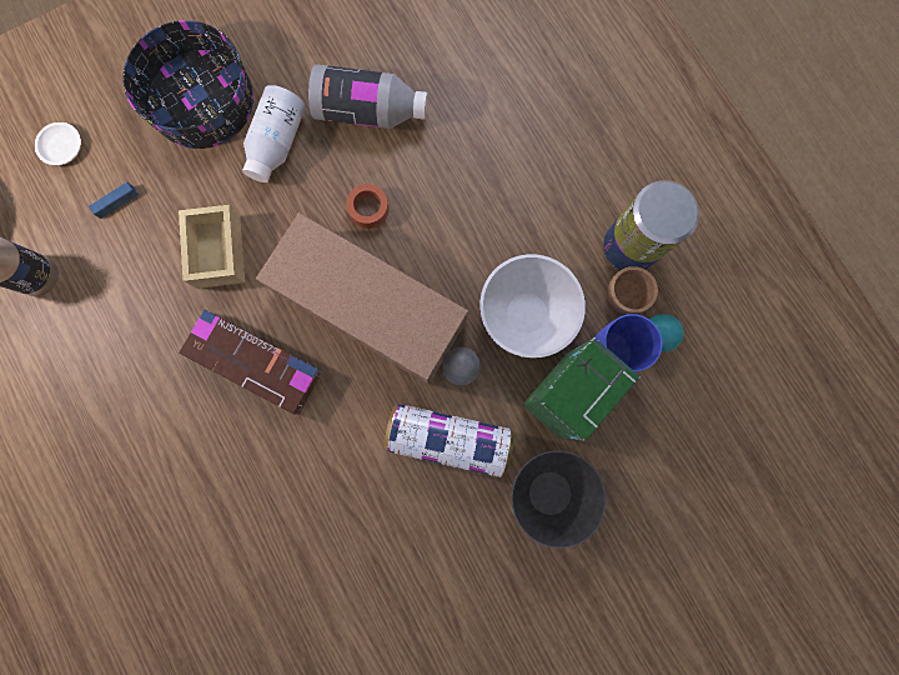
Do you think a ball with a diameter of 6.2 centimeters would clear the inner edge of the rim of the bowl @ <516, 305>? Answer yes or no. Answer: yes
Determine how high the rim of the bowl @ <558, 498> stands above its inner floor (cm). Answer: 5.0
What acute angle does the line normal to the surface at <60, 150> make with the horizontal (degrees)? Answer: 90
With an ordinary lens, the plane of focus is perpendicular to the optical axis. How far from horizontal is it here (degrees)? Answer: 8
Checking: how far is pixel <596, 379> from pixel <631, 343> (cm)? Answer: 14.8
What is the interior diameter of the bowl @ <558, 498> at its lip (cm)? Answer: 9.5
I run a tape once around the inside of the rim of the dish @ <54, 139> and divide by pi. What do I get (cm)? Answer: 4.8
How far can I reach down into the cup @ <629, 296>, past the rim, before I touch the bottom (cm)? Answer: 3.1
